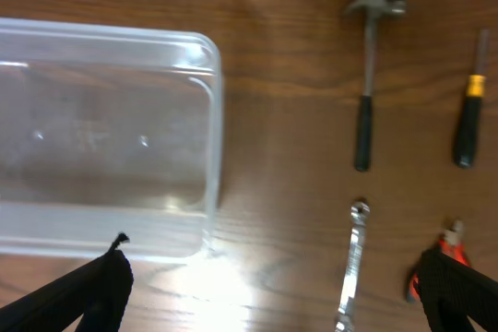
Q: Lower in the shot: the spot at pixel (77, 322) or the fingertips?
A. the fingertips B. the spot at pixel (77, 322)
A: B
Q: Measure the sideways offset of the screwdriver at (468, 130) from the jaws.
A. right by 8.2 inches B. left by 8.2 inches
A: A
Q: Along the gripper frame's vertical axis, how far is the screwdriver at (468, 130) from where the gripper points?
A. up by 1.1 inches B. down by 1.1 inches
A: B
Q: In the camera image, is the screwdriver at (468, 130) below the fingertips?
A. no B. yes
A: A
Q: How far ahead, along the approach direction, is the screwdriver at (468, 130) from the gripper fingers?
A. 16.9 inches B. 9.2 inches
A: B
